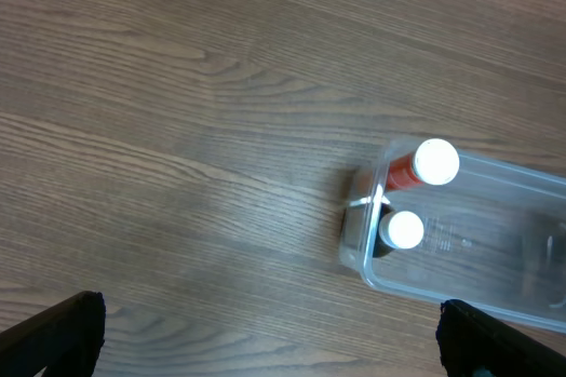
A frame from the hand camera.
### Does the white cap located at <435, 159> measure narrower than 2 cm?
no

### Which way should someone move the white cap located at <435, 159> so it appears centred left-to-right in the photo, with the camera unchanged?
left

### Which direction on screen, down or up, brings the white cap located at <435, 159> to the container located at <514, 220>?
down

